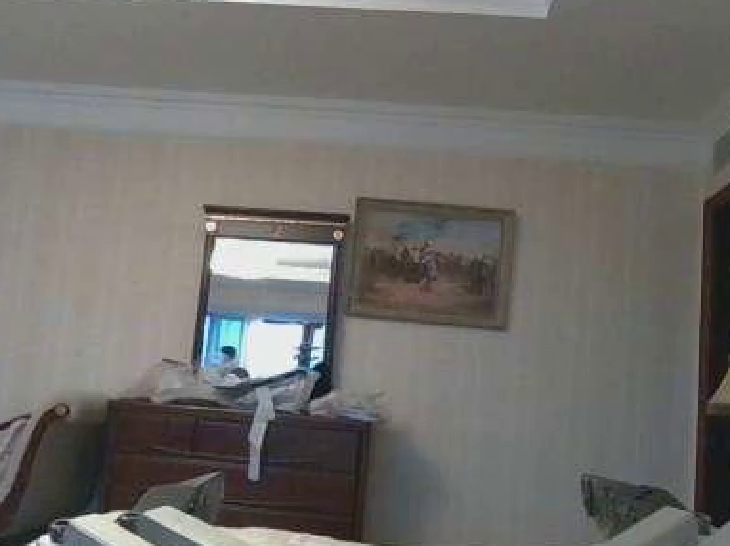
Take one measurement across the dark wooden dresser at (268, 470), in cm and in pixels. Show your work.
Physical size ≈ 115.4 cm
Endpoints: (105, 455), (364, 480)
Size in the image = √((364 − 105)² + (480 − 455)²) = 260 px
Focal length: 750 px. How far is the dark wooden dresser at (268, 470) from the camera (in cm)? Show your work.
Distance from the camera = focal length × physical size / size in the image = 750 × 115.4 / 260 = 332.9 cm
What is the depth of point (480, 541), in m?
3.604
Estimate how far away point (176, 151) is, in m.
3.989
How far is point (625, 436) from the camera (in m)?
3.691
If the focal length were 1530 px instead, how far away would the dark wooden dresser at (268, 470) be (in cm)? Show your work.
Distance from the camera = focal length × physical size / size in the image = 1530 × 115.4 / 260 = 679.1 cm
